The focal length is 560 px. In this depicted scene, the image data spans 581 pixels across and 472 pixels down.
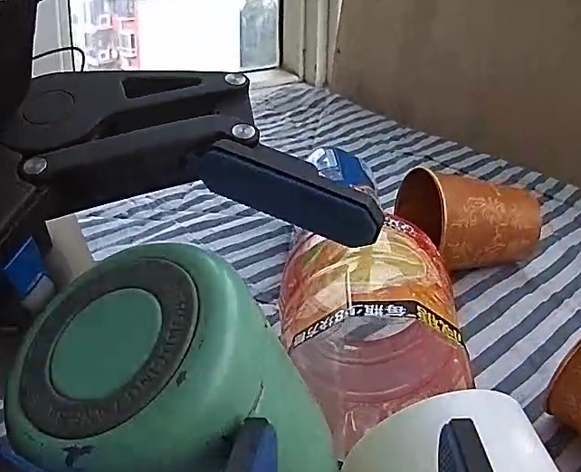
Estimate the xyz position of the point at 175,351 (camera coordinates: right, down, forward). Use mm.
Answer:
(-25, 24, 115)

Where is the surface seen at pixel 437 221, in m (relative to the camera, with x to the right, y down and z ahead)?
(0.096, -0.010, 0.356)

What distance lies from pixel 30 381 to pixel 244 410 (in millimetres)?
55

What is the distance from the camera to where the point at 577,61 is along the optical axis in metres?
0.487

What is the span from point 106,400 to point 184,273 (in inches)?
1.40

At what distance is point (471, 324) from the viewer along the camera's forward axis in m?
0.316

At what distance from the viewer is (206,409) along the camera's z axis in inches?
4.32

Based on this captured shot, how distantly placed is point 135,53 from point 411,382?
0.718m

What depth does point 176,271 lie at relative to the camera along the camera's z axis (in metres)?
0.133

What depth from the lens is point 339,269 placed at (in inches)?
8.92

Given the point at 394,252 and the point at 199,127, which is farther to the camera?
the point at 394,252

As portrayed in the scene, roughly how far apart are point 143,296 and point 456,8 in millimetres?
589

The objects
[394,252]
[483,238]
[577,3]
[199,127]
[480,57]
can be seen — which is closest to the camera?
[199,127]

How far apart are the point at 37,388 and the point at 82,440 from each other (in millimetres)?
24

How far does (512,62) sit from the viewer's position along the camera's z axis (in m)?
0.551

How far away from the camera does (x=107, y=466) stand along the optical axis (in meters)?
0.104

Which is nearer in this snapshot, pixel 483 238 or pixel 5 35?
pixel 5 35

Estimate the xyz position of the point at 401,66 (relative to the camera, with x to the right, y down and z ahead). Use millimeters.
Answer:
(137, -220, 683)

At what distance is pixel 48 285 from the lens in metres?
0.149

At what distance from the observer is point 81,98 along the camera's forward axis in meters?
0.161

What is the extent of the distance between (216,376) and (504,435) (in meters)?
0.095

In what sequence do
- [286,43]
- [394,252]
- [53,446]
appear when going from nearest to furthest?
[53,446] → [394,252] → [286,43]

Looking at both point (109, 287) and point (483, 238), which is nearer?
point (109, 287)
